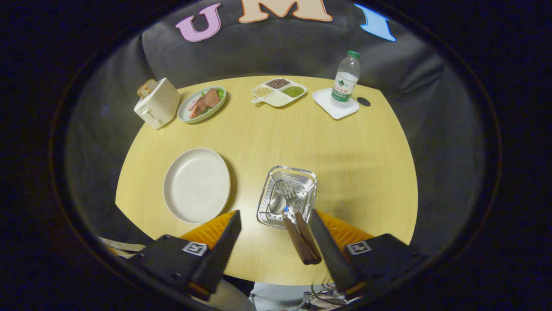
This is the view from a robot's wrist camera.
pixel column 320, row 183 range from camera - 308 mm
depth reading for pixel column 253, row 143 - 368 mm
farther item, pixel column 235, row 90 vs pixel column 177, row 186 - pixel column 235, row 90
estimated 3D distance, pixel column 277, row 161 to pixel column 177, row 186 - 288 mm
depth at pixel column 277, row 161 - 340 mm
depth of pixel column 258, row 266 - 230 mm
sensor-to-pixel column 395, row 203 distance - 264 mm
